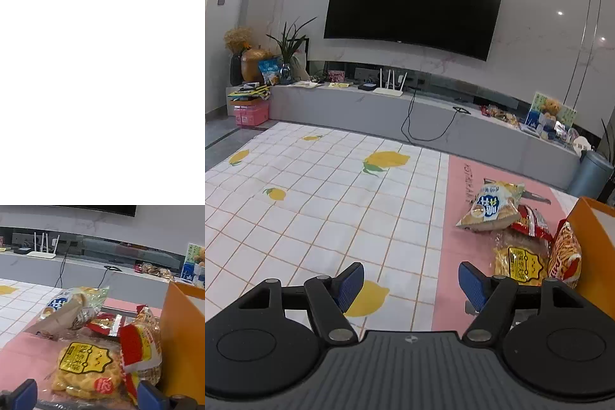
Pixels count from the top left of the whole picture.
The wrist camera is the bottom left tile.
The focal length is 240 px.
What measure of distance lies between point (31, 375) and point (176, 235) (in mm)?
1636

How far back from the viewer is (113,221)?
1657 millimetres

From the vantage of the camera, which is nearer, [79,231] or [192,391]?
[192,391]

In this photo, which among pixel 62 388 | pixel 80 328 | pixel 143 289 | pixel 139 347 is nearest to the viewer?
pixel 139 347

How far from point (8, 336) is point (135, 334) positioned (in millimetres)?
204

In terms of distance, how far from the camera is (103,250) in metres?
1.750

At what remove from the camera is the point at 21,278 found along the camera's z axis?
5.211 ft

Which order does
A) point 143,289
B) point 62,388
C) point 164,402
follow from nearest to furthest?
point 164,402 < point 62,388 < point 143,289

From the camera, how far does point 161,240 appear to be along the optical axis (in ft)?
5.458

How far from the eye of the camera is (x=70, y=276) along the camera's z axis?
1547mm

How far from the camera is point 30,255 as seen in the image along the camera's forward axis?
1588 millimetres

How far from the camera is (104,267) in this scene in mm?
1559

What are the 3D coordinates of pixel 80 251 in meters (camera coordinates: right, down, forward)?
(-0.162, -0.420, 1.768)

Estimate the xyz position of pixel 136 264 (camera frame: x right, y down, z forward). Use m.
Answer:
(0.248, -0.317, 1.735)

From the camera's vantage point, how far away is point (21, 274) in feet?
5.175

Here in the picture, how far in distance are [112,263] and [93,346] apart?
154.5 cm

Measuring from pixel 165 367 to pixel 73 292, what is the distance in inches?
6.60

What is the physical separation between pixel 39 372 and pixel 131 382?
107mm

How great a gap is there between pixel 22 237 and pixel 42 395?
1.757 m

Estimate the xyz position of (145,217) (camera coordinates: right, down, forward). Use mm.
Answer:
(314, -649, 1620)

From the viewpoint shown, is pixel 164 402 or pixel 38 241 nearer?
pixel 164 402

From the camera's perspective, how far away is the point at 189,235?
162.5 cm

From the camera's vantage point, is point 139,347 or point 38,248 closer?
point 139,347
